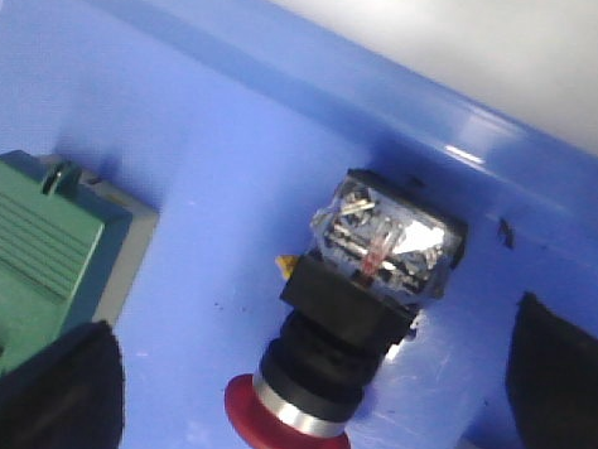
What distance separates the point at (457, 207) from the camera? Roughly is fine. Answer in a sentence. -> The point at (457, 207) is at a depth of 17 cm.
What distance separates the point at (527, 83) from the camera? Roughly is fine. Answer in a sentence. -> The point at (527, 83) is at a depth of 17 cm.
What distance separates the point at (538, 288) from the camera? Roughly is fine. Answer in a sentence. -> The point at (538, 288) is at a depth of 17 cm.
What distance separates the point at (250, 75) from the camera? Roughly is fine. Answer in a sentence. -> The point at (250, 75) is at a depth of 18 cm.
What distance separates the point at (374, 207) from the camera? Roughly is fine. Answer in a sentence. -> The point at (374, 207) is at a depth of 15 cm.
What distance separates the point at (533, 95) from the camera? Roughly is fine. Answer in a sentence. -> The point at (533, 95) is at a depth of 17 cm.
